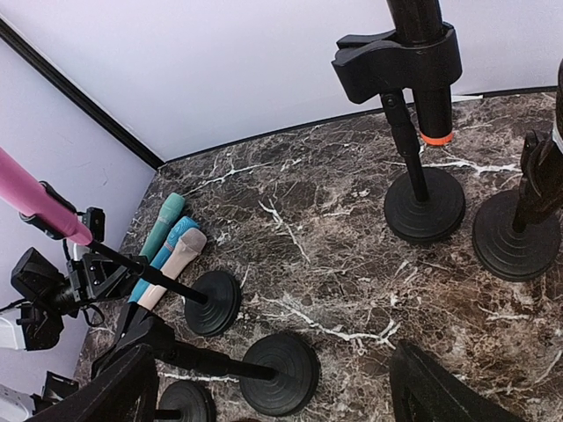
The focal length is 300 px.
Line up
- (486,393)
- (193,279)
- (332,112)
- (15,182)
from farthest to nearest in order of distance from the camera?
1. (332,112)
2. (193,279)
3. (486,393)
4. (15,182)

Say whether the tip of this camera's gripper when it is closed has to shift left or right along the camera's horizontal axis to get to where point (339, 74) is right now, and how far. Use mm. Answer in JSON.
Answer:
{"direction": "right", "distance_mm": 50}

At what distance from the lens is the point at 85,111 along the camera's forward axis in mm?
716

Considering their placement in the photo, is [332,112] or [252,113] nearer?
[332,112]

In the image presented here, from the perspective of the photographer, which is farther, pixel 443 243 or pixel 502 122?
pixel 502 122

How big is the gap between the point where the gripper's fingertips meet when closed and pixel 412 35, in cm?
21.1

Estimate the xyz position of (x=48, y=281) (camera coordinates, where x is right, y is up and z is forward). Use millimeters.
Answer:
(-347, -108, 367)

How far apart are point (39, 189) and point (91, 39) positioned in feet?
1.713

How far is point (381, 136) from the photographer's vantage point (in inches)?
18.11

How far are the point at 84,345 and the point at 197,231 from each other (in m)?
0.478

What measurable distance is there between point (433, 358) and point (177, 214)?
1.826 feet

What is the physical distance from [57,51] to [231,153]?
21.63 inches

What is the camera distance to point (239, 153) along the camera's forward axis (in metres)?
0.655

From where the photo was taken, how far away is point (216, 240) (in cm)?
54.4

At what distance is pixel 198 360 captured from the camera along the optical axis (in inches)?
9.35

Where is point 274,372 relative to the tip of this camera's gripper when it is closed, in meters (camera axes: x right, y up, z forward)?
(0.001, -0.142, 0.236)

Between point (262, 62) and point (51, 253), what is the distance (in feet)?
2.249

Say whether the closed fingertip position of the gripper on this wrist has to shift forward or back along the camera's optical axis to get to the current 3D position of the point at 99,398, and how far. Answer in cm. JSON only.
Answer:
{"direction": "back", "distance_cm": 3.6}

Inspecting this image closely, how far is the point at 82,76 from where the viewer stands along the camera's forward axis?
2.085 feet

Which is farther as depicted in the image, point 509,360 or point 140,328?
point 509,360

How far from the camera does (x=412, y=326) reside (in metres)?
0.293

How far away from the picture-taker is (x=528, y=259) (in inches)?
9.30

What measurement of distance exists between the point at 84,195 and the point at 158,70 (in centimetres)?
40.9

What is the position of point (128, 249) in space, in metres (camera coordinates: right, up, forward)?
(-0.376, -0.098, 0.719)

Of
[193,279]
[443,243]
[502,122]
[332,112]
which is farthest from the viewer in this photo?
[332,112]

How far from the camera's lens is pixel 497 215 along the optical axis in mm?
278

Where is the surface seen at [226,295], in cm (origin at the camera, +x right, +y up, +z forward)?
(-7.1, -12.7, 44.0)
